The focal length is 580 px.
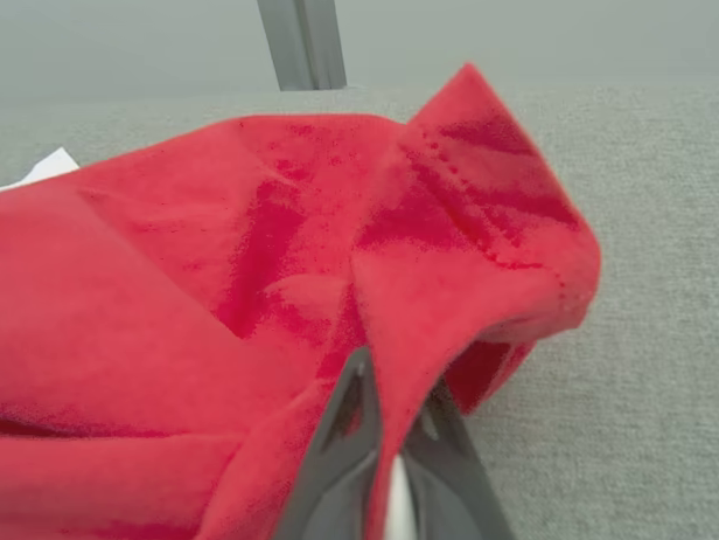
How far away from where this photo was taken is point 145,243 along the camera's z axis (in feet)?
0.58

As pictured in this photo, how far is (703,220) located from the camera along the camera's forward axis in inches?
7.72

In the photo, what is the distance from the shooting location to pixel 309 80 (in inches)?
25.32

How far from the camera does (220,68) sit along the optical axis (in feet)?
2.11

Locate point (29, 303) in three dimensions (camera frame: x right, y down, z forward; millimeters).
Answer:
(-85, 9, 149)

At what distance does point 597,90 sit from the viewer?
287 mm

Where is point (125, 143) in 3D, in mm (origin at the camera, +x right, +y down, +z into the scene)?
(-118, -64, 298)

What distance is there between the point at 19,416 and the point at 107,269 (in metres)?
0.04

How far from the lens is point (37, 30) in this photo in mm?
646

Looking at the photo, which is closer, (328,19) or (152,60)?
(328,19)

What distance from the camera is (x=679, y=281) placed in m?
0.17

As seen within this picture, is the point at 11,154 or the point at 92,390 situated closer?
the point at 92,390

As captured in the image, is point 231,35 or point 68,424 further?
point 231,35

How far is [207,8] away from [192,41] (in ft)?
0.14

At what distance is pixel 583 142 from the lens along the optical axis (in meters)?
0.25

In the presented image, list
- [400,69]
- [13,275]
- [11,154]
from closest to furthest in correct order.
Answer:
[13,275] < [11,154] < [400,69]

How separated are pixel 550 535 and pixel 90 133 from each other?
0.30m

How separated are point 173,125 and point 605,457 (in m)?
0.26

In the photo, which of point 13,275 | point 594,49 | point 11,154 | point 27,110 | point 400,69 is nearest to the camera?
point 13,275

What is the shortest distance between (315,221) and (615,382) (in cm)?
10.1

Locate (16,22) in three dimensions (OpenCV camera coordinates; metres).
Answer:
(-0.373, -0.269, 0.645)

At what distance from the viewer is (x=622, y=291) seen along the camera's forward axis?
0.17 meters

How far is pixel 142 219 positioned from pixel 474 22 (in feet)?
1.59
